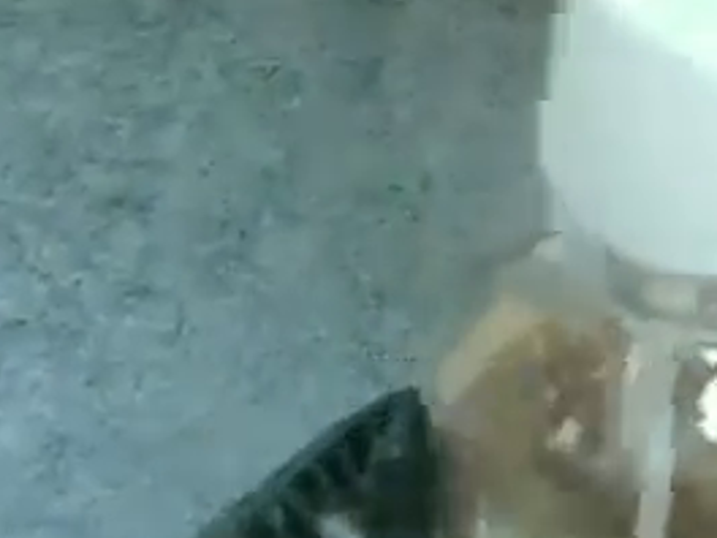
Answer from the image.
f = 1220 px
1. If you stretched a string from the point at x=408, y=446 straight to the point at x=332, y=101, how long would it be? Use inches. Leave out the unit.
5.3
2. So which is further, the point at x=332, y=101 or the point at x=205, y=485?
point at x=332, y=101
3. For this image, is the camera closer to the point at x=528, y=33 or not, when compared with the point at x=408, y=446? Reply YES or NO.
NO
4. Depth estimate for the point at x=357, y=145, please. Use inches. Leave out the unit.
8.9
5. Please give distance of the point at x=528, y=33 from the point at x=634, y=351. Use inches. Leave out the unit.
6.3
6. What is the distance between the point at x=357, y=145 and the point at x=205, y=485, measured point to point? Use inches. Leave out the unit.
2.7
